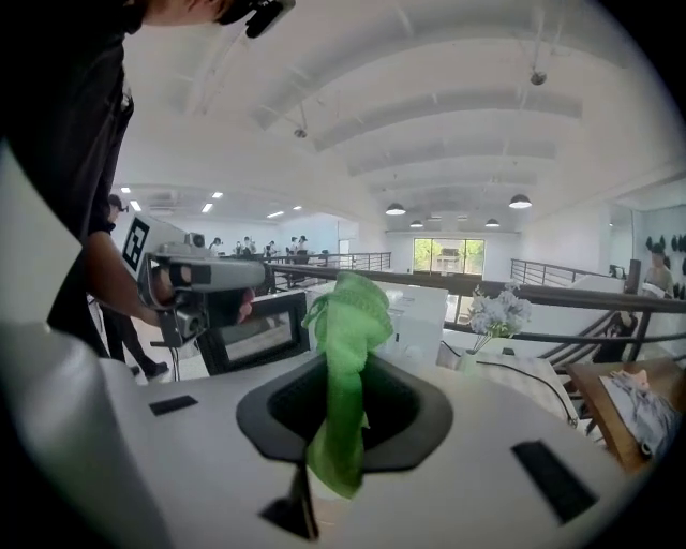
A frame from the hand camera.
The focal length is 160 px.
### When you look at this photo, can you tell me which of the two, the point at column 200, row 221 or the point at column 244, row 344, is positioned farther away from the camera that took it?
The point at column 200, row 221.

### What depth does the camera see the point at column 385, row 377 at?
0.07 m.

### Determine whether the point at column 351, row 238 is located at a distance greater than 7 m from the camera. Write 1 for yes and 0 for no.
0

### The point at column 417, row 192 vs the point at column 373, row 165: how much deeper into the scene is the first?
0.72 m.

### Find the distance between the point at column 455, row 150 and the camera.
2.61 m.

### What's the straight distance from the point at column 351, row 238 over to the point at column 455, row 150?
3.70 m.

